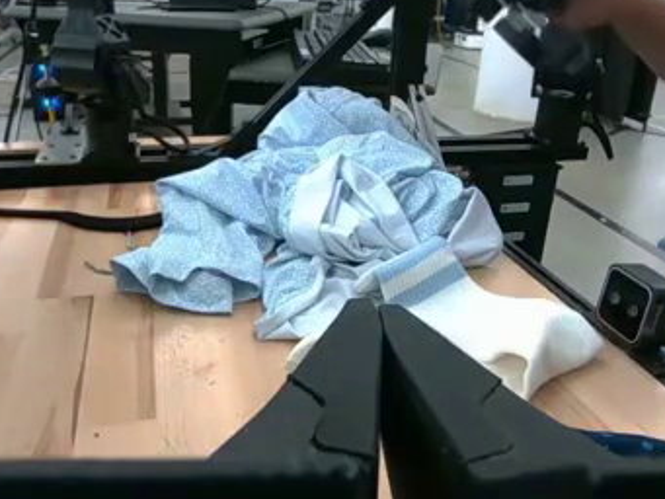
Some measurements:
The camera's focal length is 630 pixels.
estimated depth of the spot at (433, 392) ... 7.4 cm
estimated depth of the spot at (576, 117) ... 97.2 cm
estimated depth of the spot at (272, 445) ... 6.2 cm
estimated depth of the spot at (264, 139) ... 85.8 cm
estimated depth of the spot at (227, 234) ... 60.9 cm
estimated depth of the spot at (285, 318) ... 50.6 cm
